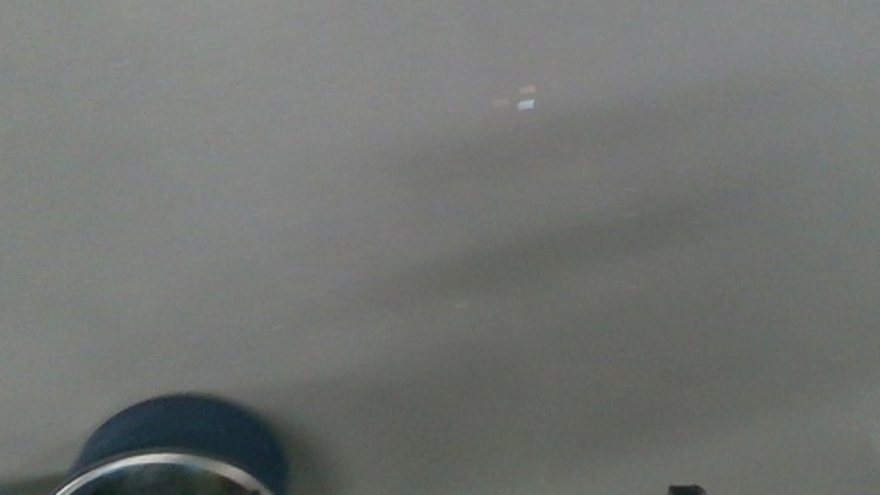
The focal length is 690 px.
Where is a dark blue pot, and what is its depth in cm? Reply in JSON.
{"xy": [186, 438], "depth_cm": 49.1}
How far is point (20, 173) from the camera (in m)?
0.454
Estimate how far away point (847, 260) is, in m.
0.635
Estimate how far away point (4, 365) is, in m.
0.496
